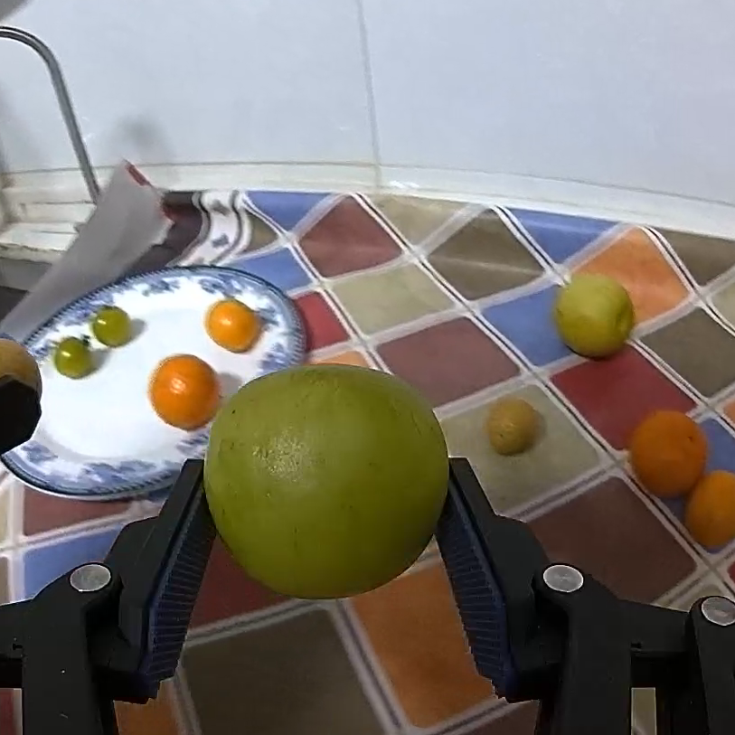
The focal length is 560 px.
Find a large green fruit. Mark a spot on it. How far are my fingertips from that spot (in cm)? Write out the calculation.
Where the fingertips would meet: pixel (329, 475), depth ≈ 12.9 cm
Large green fruit: pixel (325, 480), depth ≈ 9.1 cm
Forward = object depth − fingertip depth = 9.1 − 12.9 = -3.8 cm
Right of the fingertips ≈ -0.1 cm
Down from the fingertips ≈ -1.0 cm
Straight-line distance = √(forward² + right² + down²) = √((-3.8)² + (-0.1)² + (-1.0)²) = 3.9 cm
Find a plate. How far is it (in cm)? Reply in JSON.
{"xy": [98, 443], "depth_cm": 30.0}
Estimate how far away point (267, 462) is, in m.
0.094
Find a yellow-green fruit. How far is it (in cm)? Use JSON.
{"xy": [590, 308], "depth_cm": 28.8}
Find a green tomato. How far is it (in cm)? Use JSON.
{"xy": [108, 325], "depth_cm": 36.6}
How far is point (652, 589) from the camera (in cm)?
18.9
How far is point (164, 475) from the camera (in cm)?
26.5
